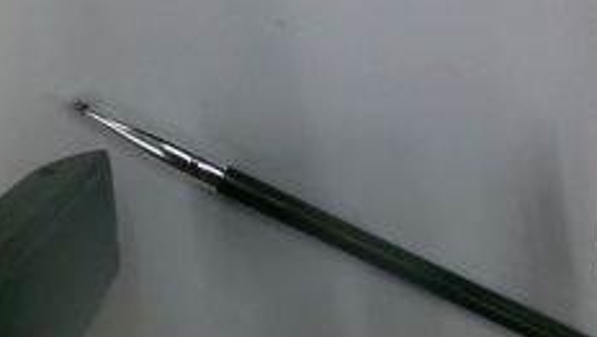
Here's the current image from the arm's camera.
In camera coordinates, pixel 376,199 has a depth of 12cm.
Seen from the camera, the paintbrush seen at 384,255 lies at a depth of 12cm.
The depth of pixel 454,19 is 11cm.
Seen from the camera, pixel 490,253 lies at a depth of 12cm.
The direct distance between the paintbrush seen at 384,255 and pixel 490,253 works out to 2cm.
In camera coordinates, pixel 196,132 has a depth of 12cm.
